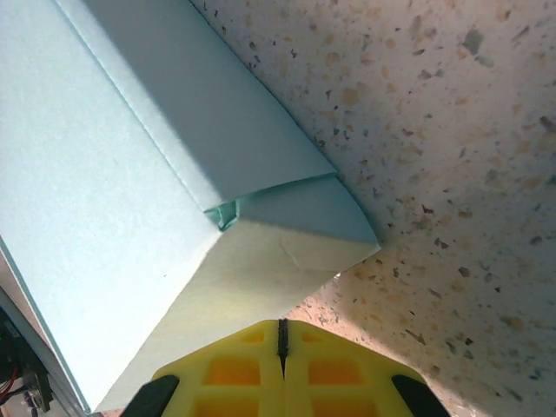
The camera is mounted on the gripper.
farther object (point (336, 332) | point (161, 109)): Point (336, 332)
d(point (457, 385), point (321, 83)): 0.082 metres
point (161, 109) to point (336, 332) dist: 0.079 metres
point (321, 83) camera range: 0.086 metres
